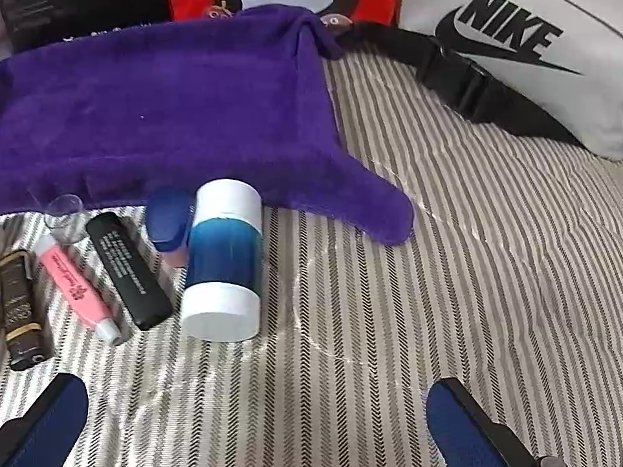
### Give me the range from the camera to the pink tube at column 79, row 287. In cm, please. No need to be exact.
20 centimetres

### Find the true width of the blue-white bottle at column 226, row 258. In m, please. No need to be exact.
0.03 metres

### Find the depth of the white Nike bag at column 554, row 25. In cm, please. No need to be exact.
21 centimetres

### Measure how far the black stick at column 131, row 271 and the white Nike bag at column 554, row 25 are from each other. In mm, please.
367 millimetres

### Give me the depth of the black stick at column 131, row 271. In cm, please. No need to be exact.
20 centimetres

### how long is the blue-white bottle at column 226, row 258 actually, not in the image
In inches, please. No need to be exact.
3 inches

